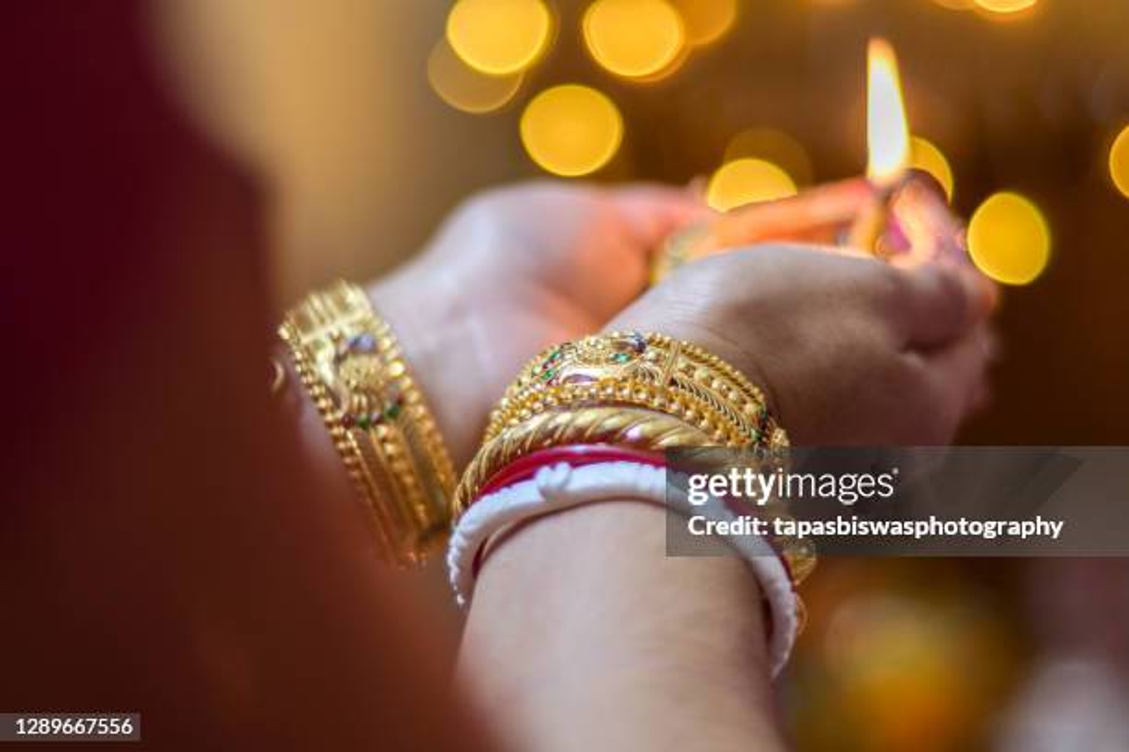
- Tell me the distance from the viewpoint to the gold jewelry located at (629, 410). In cm, please. Just the number.
= 37.9
- how far away is the white bangle located at (617, 489) from the camera in this shot
In cm, please. Just the number.
= 36.4
- How much further away from here is the point at (893, 216) than the point at (65, 424)? In cm, please. Just the number.
= 24.9
- Tell me the distance between the camera and the red bangle located at (567, 458). In cm, please. Just the number.
= 37.0
